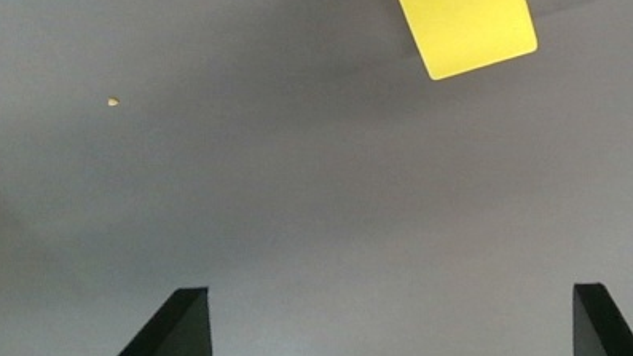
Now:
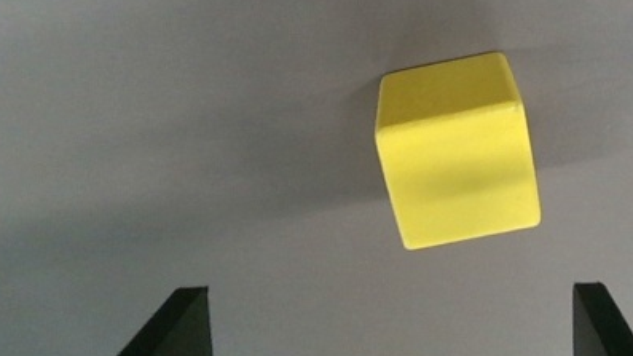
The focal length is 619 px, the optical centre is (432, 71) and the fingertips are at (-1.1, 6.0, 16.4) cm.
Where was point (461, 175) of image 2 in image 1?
[468, 13]
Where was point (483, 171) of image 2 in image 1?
[485, 8]
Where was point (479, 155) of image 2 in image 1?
out of view
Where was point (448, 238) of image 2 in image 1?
[465, 68]
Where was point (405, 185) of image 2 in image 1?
[425, 26]
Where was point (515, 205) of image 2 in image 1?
[514, 34]
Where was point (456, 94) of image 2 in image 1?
out of view
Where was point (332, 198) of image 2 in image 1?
[373, 55]
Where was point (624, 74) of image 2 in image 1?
out of view
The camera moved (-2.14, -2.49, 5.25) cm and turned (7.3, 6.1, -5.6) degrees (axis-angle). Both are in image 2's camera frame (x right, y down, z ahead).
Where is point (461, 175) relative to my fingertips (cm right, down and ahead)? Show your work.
Same point in image 1: (468, 13)
Lens distortion: small
Corrected for the turn = (468, 13) rotated by (-7.3, -6.1, 5.6) degrees = (404, 93)
Disparity in y = 93 − 175 = -82 px
Pixels from centre = 93 − 71 = 22 px
Depth = (focal length × move down − pixels from centre × move ahead) ÷ disparity = (619 × (-2.49) − 22 × 5.25) ÷ (-82) = (-1541.31 − 115.5) ÷ (-82) = -1656.81 ÷ (-82) = 20.2 cm
Right of the camera = (x − centre x) × depth ÷ focal length = (461 − 432) × 20.2 ÷ 619 = 0.9 cm
Down from the camera = (y − centre y) × depth ÷ focal length = (175 − 71) × 20.2 ÷ 619 = 3.4 cm
Offset = (right, down, depth) − fingertips = (0.9, 3.4, 20.2) − (-1.1, 6.0, 16.4) = (2.0, -2.6, 3.8) cm
Between the fingers? no
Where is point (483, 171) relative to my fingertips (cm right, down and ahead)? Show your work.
Same point in image 1: (485, 8)
Lens distortion: small
Corrected for the turn = (485, 8) rotated by (-7.3, -6.1, 5.6) degrees = (421, 89)
Disparity in y = 89 − 171 = -82 px
Pixels from centre = 89 − 71 = 18 px
Depth = (focal length × move down − pixels from centre × move ahead) ÷ disparity = (619 × (-2.49) − 18 × 5.25) ÷ (-82) = (-1541.31 − 94.5) ÷ (-82) = -1635.81 ÷ (-82) = 19.9 cm
Right of the camera = (x − centre x) × depth ÷ focal length = (483 − 432) × 19.9 ÷ 619 = 1.6 cm
Down from the camera = (y − centre y) × depth ÷ focal length = (171 − 71) × 19.9 ÷ 619 = 3.2 cm
Offset = (right, down, depth) − fingertips = (1.6, 3.2, 19.9) − (-1.1, 6.0, 16.4) = (2.7, -2.8, 3.5) cm
Between the fingers? no
